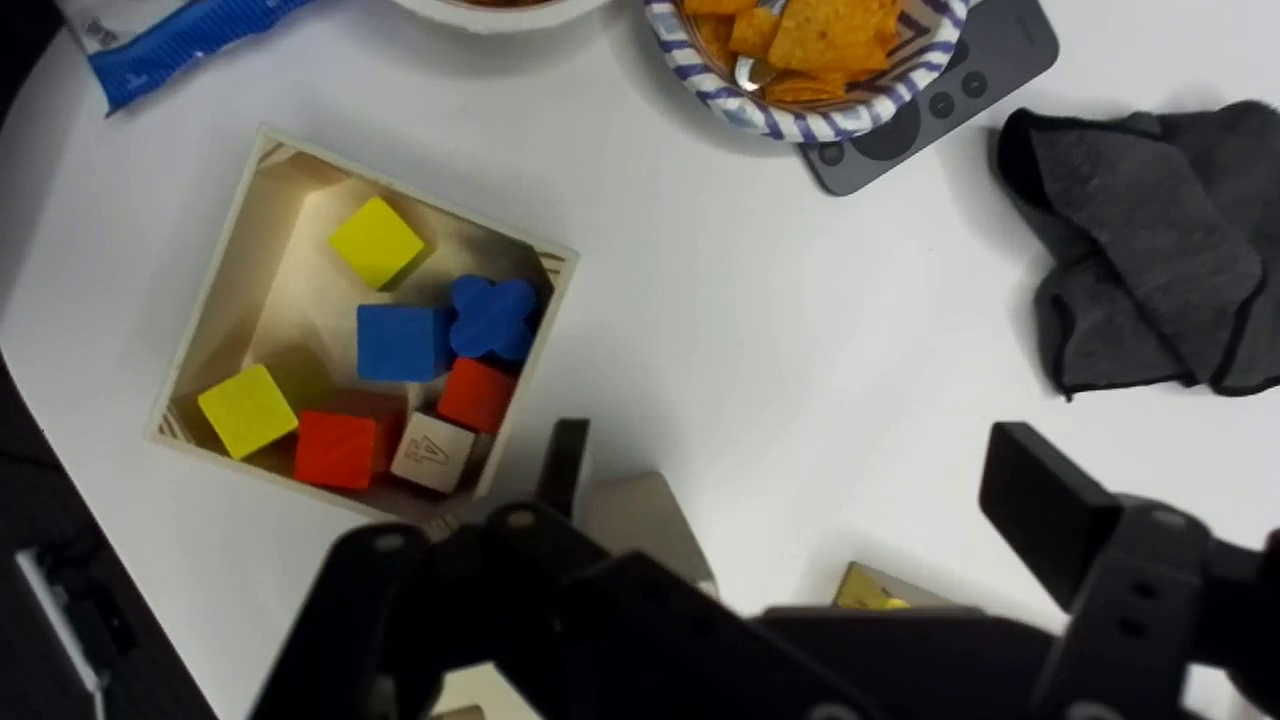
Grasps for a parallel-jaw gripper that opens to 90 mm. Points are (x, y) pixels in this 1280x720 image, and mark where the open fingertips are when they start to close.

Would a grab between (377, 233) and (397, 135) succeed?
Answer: Yes

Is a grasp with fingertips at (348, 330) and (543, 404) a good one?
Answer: Yes

